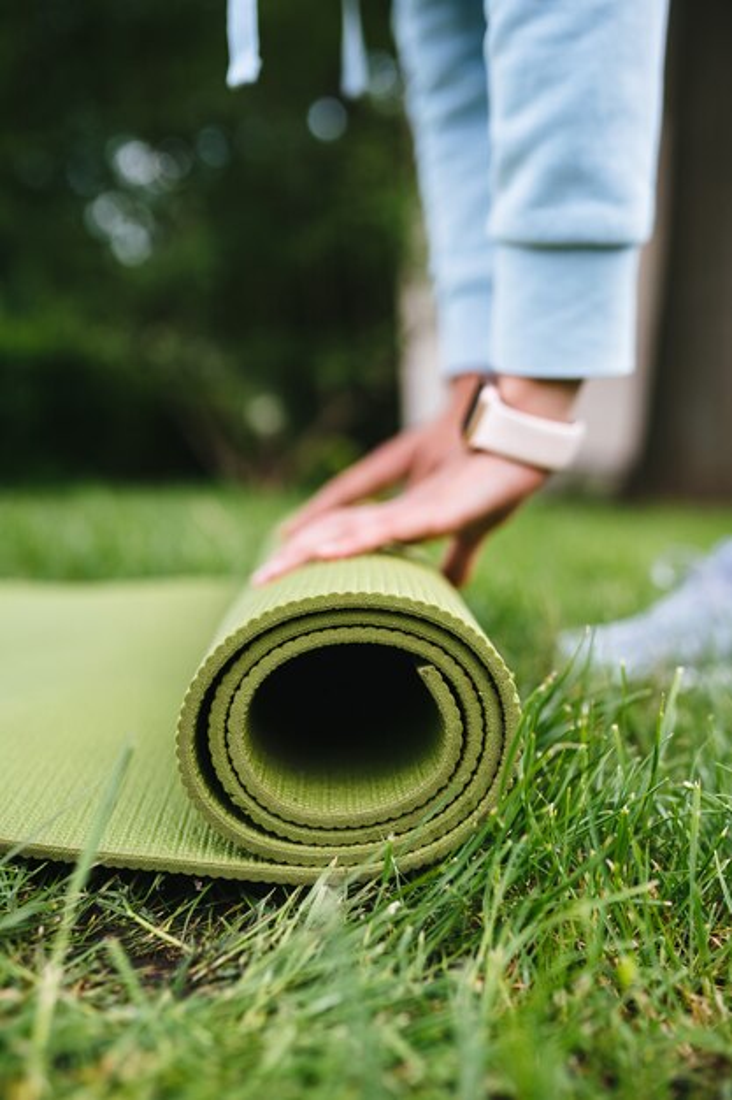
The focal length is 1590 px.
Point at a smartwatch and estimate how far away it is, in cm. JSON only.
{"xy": [520, 433], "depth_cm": 79.6}
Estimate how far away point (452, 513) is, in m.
0.785
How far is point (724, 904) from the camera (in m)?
0.652
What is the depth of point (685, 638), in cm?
99.3
